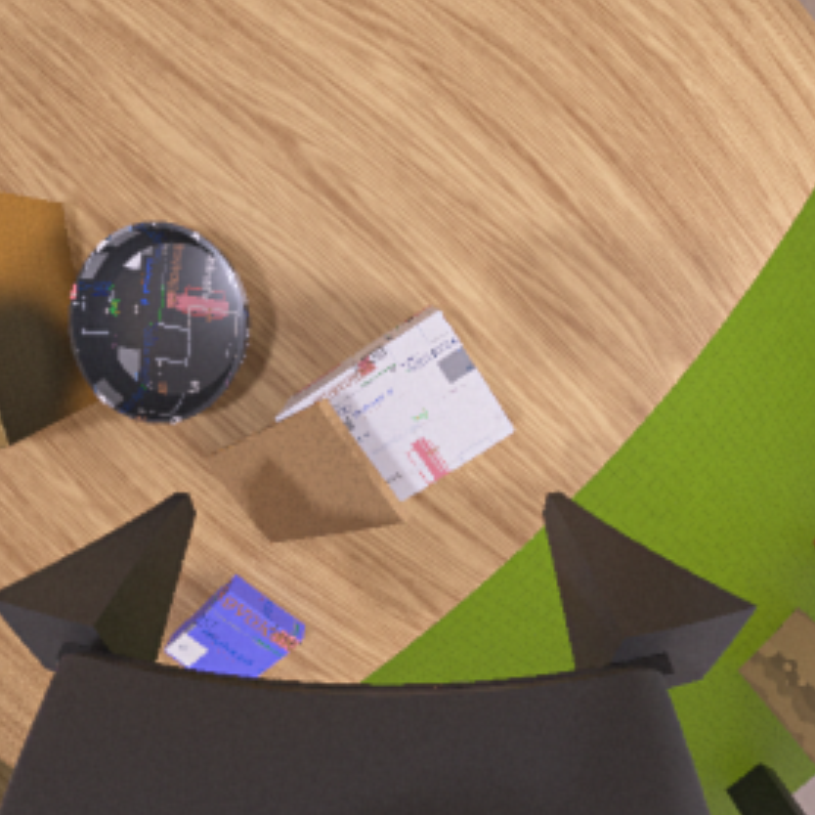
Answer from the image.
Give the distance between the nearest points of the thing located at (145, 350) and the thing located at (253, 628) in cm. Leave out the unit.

8.4

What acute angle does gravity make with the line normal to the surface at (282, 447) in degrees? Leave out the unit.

35

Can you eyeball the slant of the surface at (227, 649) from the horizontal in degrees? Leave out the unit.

0

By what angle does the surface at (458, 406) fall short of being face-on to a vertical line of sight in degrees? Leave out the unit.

0

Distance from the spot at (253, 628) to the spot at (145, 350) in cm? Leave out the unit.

13.8

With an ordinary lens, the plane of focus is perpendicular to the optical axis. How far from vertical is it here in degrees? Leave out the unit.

75

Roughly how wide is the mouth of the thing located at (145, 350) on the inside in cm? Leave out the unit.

7.4

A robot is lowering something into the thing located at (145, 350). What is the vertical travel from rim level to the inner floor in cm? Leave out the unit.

2.1

